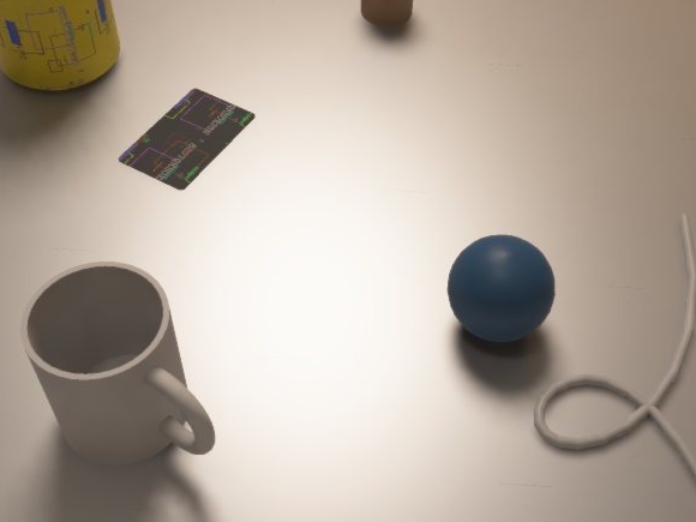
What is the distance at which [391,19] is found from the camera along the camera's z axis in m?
0.728

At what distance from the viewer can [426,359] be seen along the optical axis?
54.0cm

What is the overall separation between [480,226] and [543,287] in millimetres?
103

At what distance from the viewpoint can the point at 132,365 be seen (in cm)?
43.6

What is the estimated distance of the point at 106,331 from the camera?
0.514m

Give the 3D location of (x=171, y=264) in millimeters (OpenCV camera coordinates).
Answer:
(-108, 2, 581)

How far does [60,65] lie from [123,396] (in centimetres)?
30.0

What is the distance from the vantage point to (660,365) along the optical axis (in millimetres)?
540

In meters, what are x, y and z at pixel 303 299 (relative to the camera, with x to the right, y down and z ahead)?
(-0.027, 0.023, 0.566)

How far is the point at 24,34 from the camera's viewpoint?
0.633 meters

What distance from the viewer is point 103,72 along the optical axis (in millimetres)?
681

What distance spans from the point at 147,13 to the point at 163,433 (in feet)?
1.248

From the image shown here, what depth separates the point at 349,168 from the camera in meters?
0.635

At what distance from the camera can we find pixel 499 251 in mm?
513

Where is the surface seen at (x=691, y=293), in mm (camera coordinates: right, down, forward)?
(209, 20, 566)
